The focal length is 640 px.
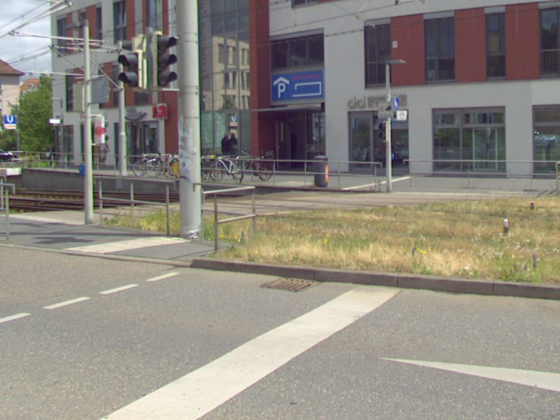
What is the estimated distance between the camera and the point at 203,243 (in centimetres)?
1032

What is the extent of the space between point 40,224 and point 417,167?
16.9m

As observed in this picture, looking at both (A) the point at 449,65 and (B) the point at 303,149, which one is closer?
(A) the point at 449,65

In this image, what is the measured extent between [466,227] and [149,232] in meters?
5.62

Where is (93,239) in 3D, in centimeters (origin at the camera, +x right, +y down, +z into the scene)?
(-308, 45, 1101)

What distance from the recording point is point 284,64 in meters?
31.3

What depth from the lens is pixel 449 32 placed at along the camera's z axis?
25496mm

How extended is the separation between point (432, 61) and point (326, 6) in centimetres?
592

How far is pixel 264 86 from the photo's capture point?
31.2 m

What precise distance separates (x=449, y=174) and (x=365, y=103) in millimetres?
7569

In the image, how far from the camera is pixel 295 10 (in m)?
29.8

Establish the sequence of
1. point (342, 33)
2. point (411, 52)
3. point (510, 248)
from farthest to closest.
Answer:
point (342, 33)
point (411, 52)
point (510, 248)

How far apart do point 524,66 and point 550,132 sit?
2678mm

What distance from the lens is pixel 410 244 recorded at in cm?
959

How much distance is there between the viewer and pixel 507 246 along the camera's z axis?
9.10m

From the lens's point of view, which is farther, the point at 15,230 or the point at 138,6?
the point at 138,6

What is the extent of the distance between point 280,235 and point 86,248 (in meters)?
2.96

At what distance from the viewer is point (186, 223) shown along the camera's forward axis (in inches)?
425

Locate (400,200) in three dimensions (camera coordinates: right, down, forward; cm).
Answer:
(339, -28, 1788)

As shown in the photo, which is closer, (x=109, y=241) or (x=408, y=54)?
(x=109, y=241)

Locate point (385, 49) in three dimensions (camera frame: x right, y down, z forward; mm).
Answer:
(4576, -6767, 27165)

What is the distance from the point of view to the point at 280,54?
3150 cm

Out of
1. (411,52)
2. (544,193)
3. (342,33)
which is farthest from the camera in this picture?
(342,33)
